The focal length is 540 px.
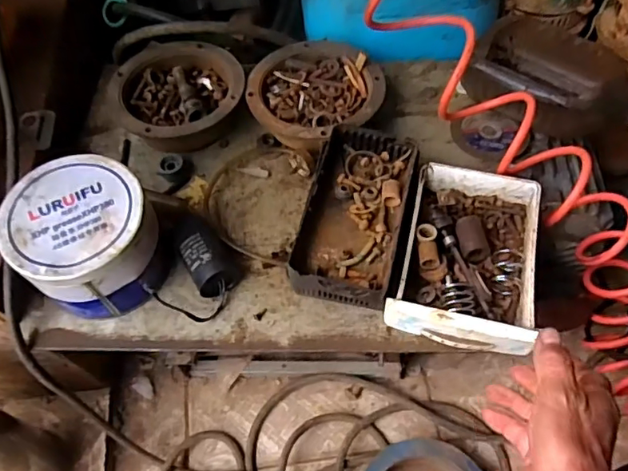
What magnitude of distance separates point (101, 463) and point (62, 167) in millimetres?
368

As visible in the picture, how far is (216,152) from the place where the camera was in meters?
0.619

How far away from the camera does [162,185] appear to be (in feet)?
1.957

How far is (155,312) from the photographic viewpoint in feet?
1.698

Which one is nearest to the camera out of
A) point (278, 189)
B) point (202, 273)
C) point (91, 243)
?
point (91, 243)

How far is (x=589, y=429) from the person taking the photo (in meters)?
0.350

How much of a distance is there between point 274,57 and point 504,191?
0.301 meters

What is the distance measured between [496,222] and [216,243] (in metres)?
0.278

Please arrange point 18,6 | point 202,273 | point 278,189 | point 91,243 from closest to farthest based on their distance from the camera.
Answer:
point 91,243 < point 202,273 < point 278,189 < point 18,6

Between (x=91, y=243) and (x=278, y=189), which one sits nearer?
(x=91, y=243)

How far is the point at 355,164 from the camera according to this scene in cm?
55.2

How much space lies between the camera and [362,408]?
0.675 metres

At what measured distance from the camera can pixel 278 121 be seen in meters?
0.575

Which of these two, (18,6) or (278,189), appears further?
(18,6)

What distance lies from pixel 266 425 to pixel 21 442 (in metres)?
0.283

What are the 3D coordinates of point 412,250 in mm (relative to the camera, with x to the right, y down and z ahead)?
(94, 14, 514)

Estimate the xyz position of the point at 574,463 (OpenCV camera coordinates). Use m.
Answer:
(0.160, 0.140, 0.333)

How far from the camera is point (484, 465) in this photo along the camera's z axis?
0.636 metres

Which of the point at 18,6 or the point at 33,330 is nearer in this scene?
the point at 33,330

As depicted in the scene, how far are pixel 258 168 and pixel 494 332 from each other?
305 millimetres

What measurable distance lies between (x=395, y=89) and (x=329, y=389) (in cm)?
38.3

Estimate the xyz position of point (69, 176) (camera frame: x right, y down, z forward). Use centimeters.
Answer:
(-21.7, -5.2, 48.2)

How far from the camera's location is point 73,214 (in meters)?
0.466
